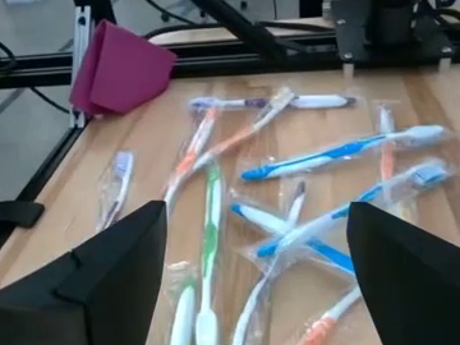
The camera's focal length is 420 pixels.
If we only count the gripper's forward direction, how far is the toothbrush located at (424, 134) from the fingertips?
254mm.
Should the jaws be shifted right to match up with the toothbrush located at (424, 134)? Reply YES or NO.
YES.
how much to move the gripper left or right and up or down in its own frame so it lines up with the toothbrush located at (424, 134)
Right by 173mm, down by 63mm.
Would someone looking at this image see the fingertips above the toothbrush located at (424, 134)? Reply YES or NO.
NO.
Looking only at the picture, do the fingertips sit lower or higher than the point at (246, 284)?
Higher.
